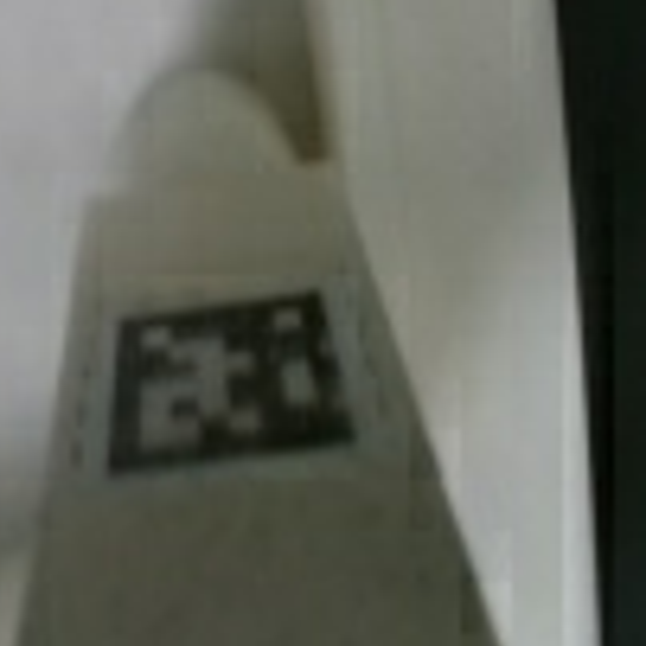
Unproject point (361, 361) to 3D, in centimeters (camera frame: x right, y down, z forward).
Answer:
(0.4, 0.2, 10.1)

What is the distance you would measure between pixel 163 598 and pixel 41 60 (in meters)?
0.07

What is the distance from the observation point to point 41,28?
14.0 cm

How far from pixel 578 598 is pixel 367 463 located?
61mm

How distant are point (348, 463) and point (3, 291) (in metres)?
0.07

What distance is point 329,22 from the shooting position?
121 mm

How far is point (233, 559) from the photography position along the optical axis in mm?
83

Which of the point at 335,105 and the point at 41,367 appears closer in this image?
the point at 335,105

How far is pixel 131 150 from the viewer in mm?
144

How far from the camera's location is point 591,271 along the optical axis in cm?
16.5

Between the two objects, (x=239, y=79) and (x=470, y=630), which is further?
(x=239, y=79)

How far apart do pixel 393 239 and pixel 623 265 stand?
5.4 centimetres

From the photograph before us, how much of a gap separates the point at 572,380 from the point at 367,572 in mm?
61

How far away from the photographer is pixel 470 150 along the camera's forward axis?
0.416 ft

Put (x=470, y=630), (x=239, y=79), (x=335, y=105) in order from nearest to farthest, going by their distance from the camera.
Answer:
(x=470, y=630)
(x=335, y=105)
(x=239, y=79)

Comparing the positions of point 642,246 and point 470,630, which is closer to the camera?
point 470,630

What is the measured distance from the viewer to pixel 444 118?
125mm

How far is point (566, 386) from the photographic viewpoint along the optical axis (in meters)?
0.14

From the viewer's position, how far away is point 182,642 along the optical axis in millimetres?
77

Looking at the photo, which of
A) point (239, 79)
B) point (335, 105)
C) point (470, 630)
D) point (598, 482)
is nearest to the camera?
point (470, 630)

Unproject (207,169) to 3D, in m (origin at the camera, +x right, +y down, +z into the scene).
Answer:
(-0.016, -0.012, 0.141)

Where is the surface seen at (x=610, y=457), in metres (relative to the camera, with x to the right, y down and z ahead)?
(0.046, 0.012, 0.172)
